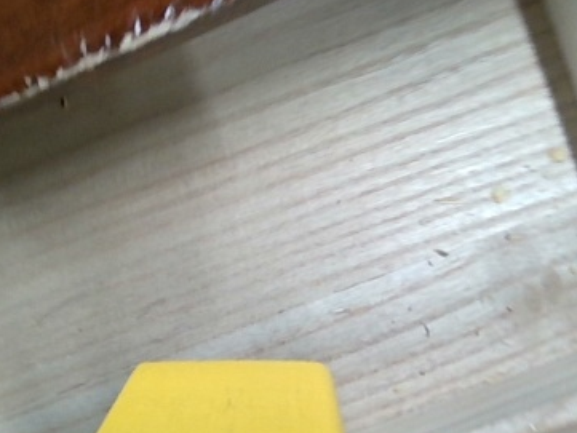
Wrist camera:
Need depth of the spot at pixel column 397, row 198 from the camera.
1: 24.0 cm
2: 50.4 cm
1
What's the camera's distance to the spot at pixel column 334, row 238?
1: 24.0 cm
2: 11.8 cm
1
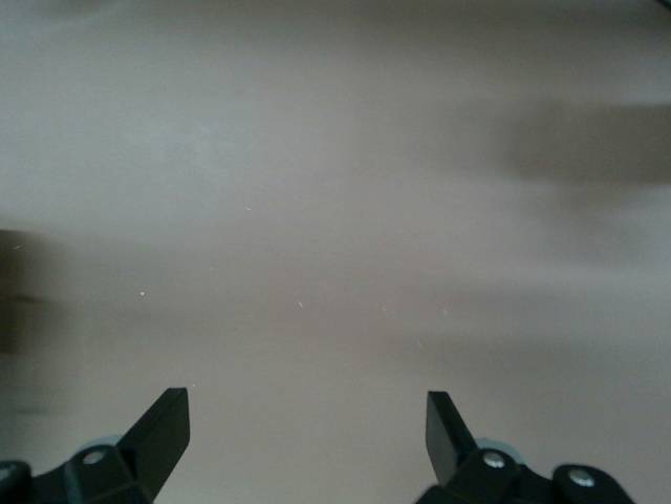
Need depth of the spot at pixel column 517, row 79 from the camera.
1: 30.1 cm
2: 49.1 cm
2
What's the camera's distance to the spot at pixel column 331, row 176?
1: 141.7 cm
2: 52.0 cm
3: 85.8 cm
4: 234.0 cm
2
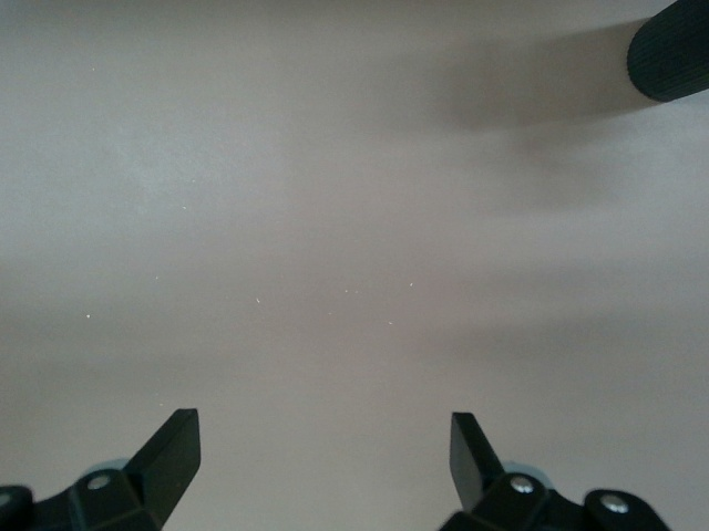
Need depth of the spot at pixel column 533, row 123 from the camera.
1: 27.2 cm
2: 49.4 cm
2
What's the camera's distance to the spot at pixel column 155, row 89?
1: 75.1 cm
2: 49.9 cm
2
